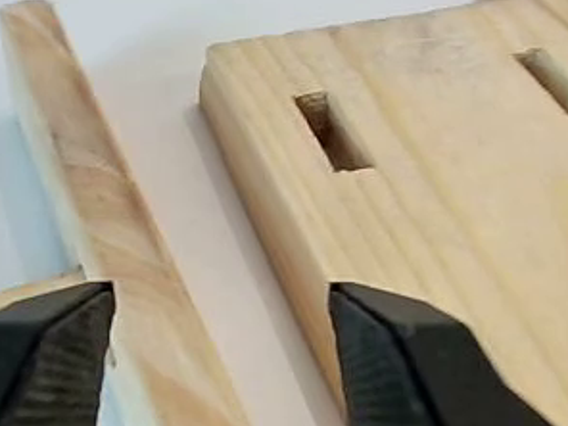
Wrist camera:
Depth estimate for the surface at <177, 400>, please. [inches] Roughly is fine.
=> 4 inches
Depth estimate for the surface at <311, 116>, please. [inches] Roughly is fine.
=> 8 inches
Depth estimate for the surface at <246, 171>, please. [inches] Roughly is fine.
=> 7 inches
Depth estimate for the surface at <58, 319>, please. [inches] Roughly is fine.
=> 3 inches
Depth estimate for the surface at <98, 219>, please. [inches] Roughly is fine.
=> 6 inches
